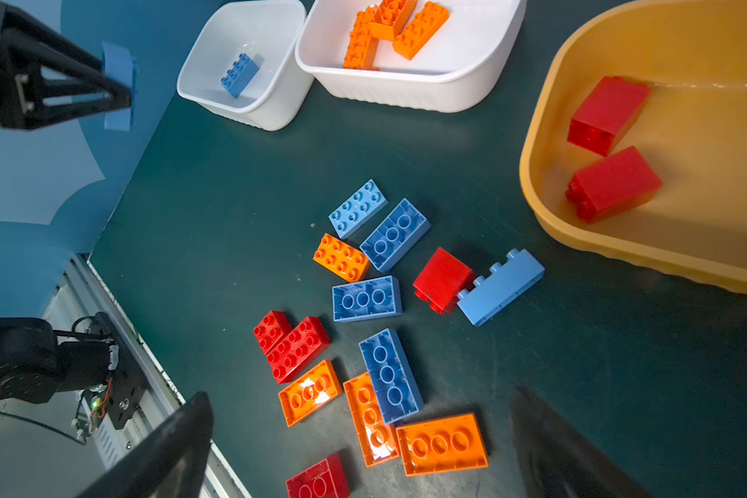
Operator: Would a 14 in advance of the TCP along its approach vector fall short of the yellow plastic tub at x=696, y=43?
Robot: no
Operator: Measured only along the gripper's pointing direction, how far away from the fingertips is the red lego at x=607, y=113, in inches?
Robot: 7 in along the approach axis.
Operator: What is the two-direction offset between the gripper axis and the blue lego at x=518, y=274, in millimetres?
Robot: You'd move 126 mm right and 31 mm down.
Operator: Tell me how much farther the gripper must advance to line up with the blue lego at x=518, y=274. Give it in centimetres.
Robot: 13 cm ahead.
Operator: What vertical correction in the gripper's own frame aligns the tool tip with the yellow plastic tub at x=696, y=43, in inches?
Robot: It's 4 in up in the gripper's frame.
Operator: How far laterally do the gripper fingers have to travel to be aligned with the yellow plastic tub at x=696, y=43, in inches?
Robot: Estimate: 10 in right.
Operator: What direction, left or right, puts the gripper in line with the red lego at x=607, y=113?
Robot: Right!
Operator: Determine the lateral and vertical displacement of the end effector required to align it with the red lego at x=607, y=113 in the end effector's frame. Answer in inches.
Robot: Move the gripper 8 in right and 3 in up.
